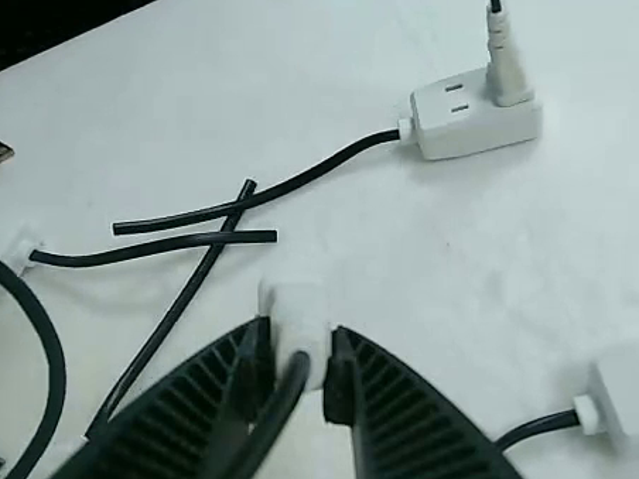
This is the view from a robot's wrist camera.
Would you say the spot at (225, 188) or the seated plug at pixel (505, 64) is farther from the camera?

spot at (225, 188)

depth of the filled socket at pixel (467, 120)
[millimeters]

254

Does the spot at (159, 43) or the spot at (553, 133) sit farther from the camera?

spot at (159, 43)

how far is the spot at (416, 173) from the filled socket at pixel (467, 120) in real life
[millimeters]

30

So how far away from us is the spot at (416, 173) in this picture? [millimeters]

269

